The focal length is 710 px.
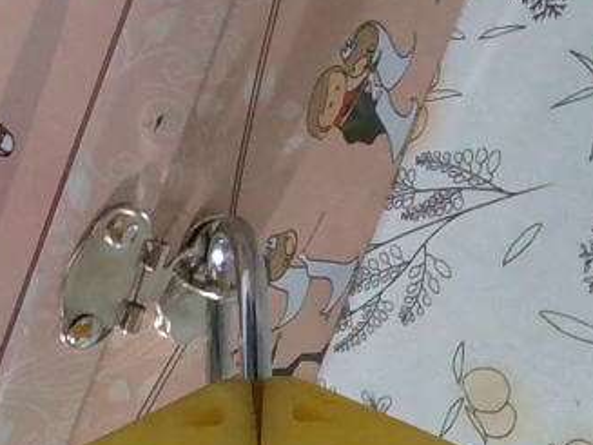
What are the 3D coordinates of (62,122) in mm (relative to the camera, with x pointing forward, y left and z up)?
(101, 34, 15)

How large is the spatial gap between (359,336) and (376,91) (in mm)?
56

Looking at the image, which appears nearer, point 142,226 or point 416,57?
point 142,226

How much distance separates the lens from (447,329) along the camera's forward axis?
0.154 meters

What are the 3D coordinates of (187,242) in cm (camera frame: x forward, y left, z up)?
(11.2, 1.7, -0.3)

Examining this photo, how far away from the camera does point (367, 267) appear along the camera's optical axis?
0.166 m

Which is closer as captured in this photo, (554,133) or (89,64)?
(89,64)

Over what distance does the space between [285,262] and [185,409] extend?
0.197ft

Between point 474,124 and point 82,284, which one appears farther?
point 474,124

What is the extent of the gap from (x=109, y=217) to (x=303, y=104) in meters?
0.044

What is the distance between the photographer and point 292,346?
0.158 meters

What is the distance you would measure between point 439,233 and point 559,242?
0.025m

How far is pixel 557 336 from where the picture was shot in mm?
140

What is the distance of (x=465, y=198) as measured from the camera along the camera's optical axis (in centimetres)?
15.4

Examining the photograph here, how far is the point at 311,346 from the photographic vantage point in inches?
6.44

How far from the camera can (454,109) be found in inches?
6.21

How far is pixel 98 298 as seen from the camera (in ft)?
0.349

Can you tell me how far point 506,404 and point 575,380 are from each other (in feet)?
0.046

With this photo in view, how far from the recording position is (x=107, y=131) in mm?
98

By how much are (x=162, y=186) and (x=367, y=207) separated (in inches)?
2.57

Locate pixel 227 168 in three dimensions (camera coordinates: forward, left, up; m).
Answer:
(0.117, 0.012, 0.009)
